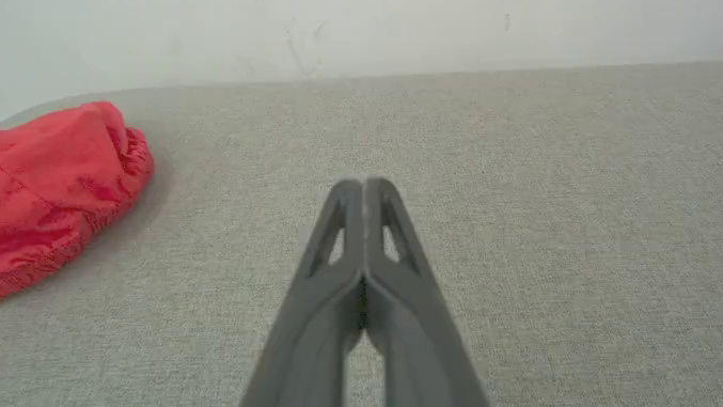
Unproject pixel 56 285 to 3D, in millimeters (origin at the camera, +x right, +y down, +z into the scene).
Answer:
(-174, 46, 316)

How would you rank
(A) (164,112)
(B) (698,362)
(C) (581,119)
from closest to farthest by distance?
(B) (698,362) < (C) (581,119) < (A) (164,112)

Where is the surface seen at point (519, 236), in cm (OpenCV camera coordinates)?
(8.9, 1.8, 30.4)

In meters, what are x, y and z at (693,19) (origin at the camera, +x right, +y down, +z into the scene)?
(0.406, -0.221, 0.600)

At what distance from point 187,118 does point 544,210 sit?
0.30 metres

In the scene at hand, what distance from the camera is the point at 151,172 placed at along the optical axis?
36.2 cm

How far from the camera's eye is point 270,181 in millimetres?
365

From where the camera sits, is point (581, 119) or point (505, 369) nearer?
point (505, 369)

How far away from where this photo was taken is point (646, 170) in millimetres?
338

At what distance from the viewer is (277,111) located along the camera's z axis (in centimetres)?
44.7

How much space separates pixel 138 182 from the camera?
1.108ft

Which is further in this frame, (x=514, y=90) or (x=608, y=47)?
(x=608, y=47)

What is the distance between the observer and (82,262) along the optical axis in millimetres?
327

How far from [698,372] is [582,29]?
19.02 inches

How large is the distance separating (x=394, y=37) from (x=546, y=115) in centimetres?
28.0

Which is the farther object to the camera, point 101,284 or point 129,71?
point 129,71

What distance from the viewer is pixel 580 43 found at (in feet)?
2.05

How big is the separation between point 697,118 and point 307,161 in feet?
0.98

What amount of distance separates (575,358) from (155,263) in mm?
230

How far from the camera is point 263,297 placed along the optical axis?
0.957 ft

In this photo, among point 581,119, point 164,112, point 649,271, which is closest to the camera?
point 649,271

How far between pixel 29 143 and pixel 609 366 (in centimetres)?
32.2

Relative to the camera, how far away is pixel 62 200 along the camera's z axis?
0.29 meters
